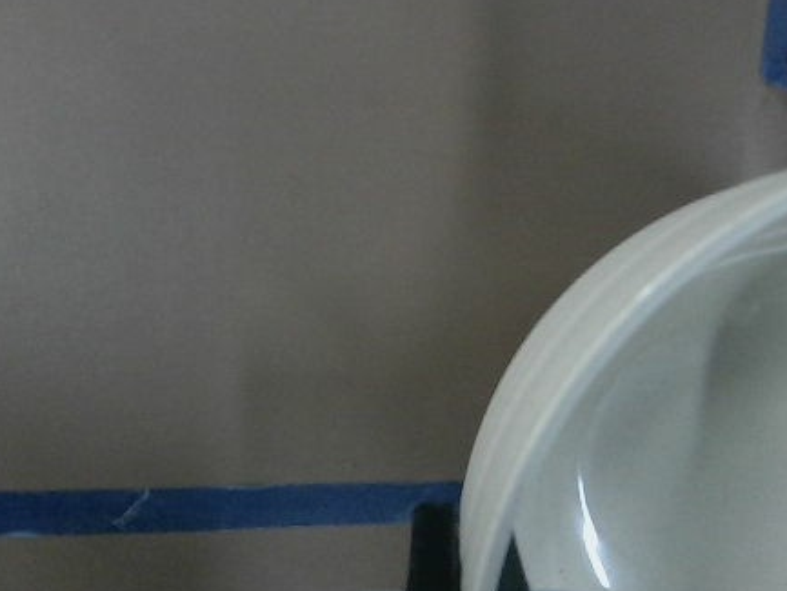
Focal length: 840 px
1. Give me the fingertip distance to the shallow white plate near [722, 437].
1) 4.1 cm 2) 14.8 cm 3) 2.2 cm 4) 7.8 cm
4
